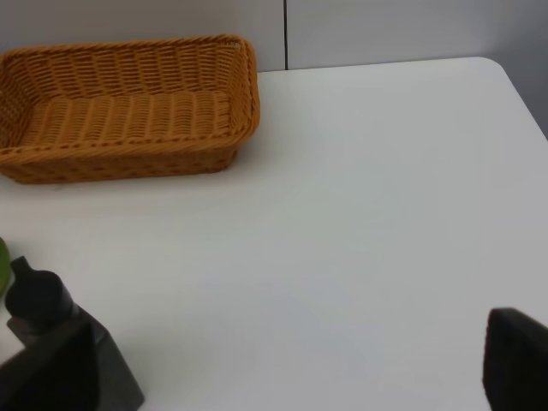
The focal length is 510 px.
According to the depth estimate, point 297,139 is 562 mm from the camera.
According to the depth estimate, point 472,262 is 436 mm from the camera.
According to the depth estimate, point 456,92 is 602 mm from the camera.
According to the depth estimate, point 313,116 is 588 mm from the camera.
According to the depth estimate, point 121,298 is 432 mm from the camera.
